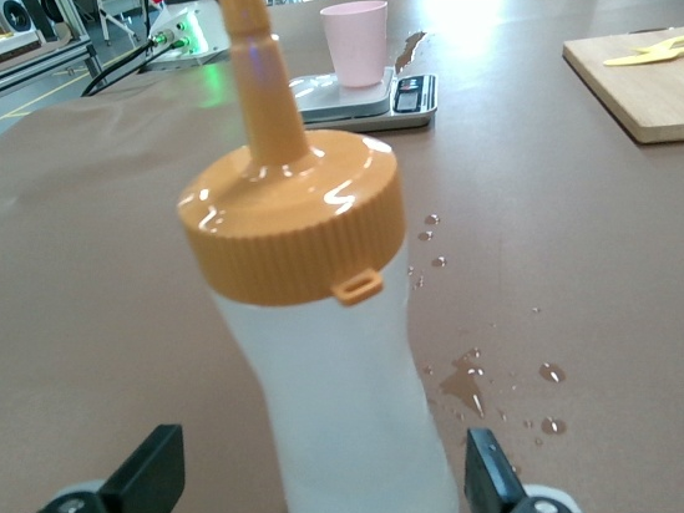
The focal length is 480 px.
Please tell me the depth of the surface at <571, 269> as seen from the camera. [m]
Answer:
0.305 metres
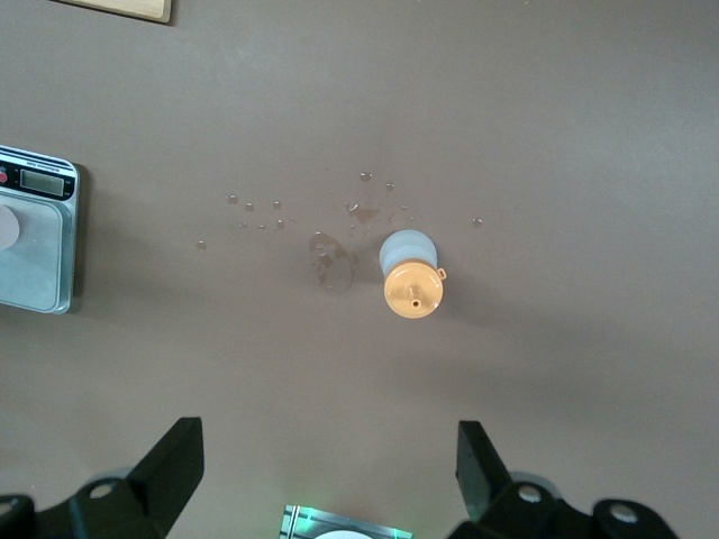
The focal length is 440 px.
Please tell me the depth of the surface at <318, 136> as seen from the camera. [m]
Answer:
0.520 metres
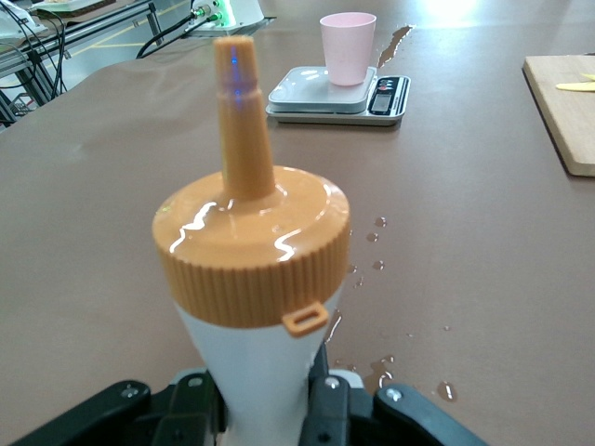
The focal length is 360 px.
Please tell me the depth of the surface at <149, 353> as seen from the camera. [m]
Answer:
0.278 metres
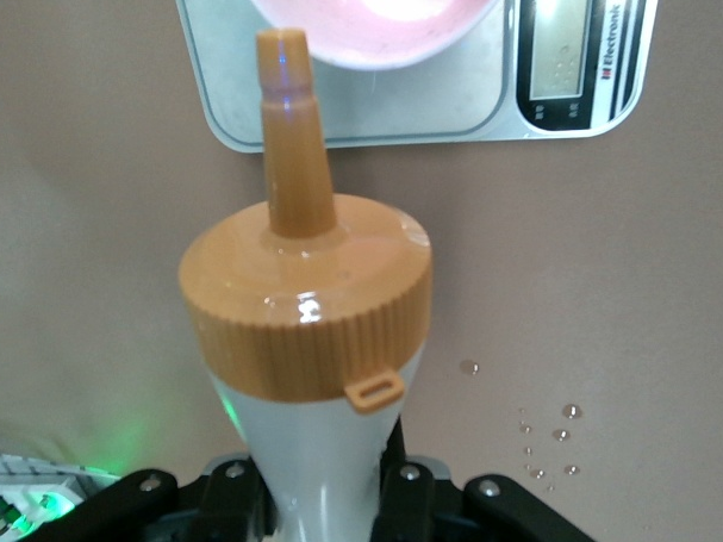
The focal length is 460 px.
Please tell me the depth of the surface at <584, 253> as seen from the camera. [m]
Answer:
0.252 metres
